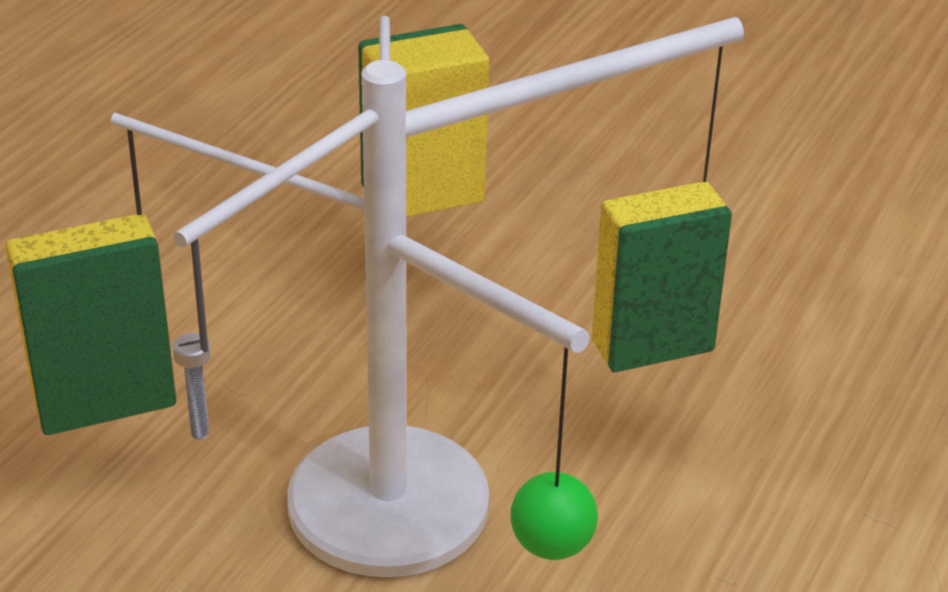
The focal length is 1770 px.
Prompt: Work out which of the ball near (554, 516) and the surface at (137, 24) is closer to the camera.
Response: Closer: the ball near (554, 516)

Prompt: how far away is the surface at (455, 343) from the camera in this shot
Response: It's 105 centimetres away.

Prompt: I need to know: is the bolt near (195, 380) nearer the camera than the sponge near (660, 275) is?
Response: Yes

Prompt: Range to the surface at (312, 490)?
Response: It's 93 centimetres away.

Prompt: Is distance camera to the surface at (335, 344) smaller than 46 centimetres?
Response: No

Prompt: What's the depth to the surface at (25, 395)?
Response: Its depth is about 100 centimetres.

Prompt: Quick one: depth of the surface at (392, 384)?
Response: Close to 87 centimetres.

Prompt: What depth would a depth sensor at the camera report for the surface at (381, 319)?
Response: Somewhere near 85 centimetres.

